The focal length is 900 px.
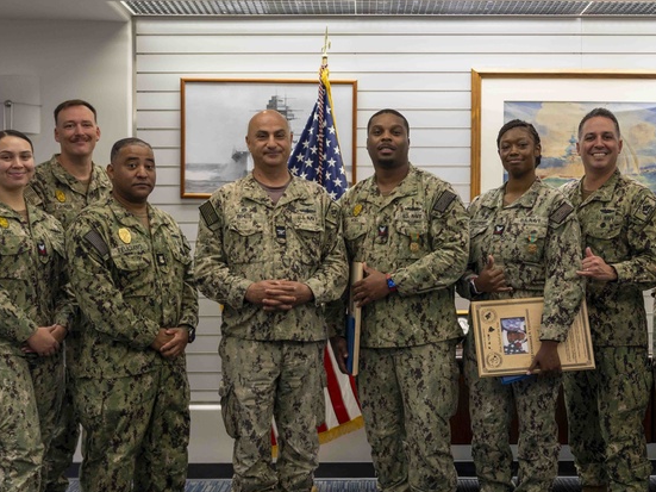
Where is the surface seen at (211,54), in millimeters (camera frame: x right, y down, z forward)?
(-700, -1156, 5624)

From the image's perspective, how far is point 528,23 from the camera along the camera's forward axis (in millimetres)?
5549

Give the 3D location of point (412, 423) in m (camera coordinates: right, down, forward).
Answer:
(0.33, 0.70, 3.52)

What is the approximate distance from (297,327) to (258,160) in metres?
0.68

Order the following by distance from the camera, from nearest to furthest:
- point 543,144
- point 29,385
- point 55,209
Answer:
point 29,385 → point 55,209 → point 543,144

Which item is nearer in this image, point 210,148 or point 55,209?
point 55,209

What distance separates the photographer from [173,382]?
11.6 ft

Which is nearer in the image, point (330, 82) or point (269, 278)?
point (269, 278)

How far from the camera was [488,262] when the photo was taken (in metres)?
3.66

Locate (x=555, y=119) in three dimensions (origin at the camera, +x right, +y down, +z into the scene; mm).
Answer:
(1382, -766, 5461)

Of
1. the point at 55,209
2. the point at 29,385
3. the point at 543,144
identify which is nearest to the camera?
the point at 29,385

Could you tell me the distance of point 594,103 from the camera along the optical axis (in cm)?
546

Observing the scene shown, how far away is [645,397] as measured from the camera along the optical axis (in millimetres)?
3661

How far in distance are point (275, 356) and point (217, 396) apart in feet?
7.22

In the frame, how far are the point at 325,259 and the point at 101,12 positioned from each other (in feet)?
7.94

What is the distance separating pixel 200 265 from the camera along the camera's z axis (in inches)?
139

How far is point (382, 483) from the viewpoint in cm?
364

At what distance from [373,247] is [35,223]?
1276 mm

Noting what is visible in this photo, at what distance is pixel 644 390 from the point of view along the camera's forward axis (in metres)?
3.66

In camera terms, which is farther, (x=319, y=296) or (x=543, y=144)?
(x=543, y=144)

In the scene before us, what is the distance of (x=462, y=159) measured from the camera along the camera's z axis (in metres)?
5.52

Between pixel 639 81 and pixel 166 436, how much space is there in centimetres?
363

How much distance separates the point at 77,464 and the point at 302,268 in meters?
2.64
